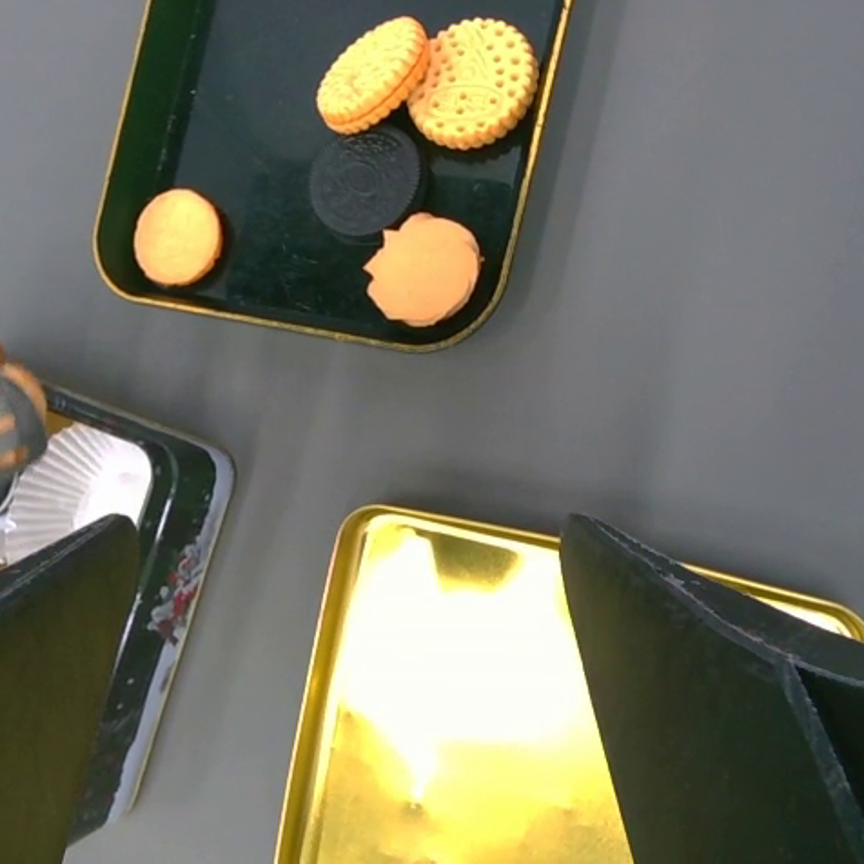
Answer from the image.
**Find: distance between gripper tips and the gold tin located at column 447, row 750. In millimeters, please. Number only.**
150

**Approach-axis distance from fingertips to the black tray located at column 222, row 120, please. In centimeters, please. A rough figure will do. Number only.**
23

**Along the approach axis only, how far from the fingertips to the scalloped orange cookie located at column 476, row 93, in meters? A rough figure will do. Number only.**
0.18

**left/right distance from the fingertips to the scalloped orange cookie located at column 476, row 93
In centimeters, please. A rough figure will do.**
5 right

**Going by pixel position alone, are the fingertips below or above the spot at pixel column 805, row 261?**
below

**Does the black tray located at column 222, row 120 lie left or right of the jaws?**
left

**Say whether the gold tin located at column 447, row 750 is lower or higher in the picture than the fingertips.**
lower

